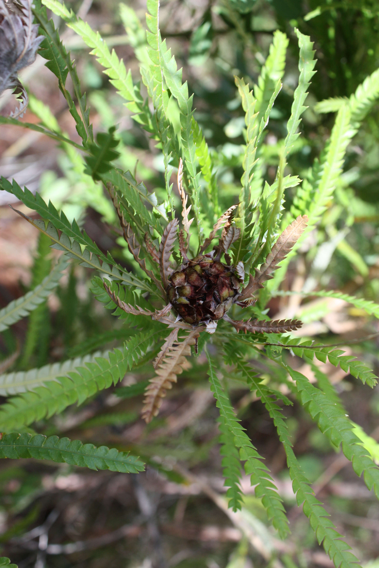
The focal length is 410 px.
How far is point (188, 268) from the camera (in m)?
0.243
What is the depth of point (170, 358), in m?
0.215
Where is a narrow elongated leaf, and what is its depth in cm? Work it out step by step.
Position in the image: (249, 458)
Endpoints: (208, 355), (286, 534)
Size in pixels = √((286 − 208)² + (534 − 355)²) = 195 px
Actual size ≈ 10.4 cm
Distance = focal length × actual size ÷ size in pixels = 410 × 10.4 ÷ 195 = 21.9 cm
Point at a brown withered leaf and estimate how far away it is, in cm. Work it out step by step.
Position in the image: (166, 374)
Endpoints: (144, 419), (192, 329)
Size in pixels = √((192 − 144)² + (419 − 329)²) = 102 px
Actual size ≈ 5.4 cm
Distance = focal length × actual size ÷ size in pixels = 410 × 5.4 ÷ 102 = 21.7 cm
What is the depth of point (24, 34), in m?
0.197
